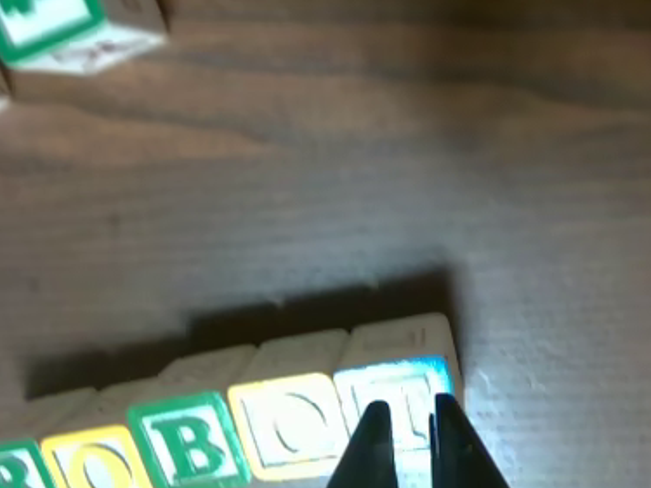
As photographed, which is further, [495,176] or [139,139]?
[139,139]

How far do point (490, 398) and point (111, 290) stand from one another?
127 mm

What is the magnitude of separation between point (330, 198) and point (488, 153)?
1.89 inches

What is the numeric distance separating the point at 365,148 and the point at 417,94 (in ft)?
0.07

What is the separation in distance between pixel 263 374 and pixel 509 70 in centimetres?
10.8

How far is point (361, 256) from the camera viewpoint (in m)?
0.17

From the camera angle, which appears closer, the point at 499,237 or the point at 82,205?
the point at 499,237

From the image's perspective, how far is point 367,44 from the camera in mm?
156

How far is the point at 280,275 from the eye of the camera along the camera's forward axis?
179mm

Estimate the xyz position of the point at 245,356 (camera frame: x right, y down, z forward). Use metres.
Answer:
(-0.024, 0.035, 0.179)

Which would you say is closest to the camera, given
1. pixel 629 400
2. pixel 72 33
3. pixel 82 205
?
pixel 72 33

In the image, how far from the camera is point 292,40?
0.527 feet

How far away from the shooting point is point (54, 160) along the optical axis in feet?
0.61

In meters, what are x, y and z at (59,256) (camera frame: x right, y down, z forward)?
(-0.085, 0.004, 0.194)

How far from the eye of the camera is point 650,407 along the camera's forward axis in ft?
0.53

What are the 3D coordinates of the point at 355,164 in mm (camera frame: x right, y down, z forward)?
(9, -23, 165)

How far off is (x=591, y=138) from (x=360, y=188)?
0.220 feet

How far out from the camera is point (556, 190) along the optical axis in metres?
0.15

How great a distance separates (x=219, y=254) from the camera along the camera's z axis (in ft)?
0.60

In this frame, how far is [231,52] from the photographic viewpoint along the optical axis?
0.17 m

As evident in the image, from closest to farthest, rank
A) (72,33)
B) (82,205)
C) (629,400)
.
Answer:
(72,33) → (629,400) → (82,205)

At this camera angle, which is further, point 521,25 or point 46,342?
point 46,342

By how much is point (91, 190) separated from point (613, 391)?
0.571ft
